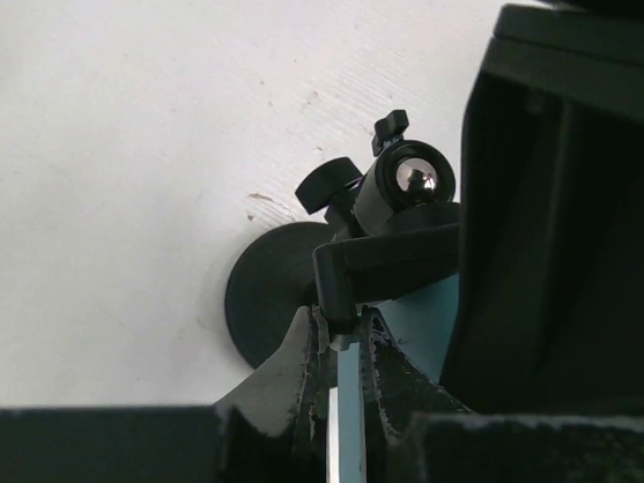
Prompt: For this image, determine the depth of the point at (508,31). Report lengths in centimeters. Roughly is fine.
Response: Looks like 7 centimeters.

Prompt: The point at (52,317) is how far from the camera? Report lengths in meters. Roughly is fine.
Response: 0.31 meters or so.

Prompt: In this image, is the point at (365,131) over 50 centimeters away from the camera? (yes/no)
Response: No

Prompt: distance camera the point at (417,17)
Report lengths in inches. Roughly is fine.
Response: That's 16 inches.

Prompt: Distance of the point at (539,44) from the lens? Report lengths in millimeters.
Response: 67 millimeters, roughly.

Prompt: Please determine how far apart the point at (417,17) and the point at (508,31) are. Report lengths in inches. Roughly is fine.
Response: Somewhere around 15 inches.

